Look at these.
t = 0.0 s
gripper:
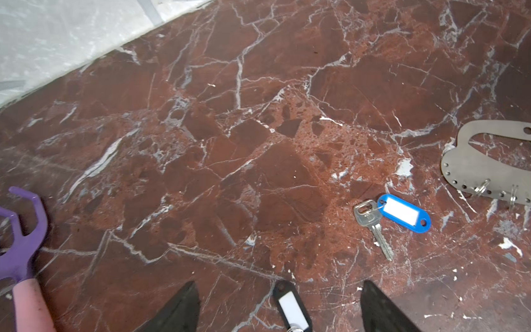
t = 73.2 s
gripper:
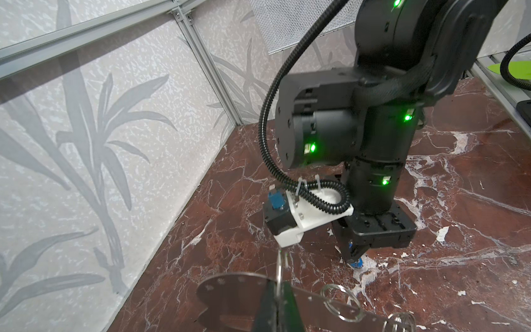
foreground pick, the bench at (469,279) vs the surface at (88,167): The bench at (469,279)
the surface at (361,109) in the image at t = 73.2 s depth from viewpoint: 16 centimetres
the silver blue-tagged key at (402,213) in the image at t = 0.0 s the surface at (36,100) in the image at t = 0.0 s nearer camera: The silver blue-tagged key at (402,213) in the image at t = 0.0 s
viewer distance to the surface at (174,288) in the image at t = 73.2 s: 41 centimetres
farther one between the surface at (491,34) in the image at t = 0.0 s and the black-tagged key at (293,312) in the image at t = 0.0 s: The surface at (491,34) in the image at t = 0.0 s
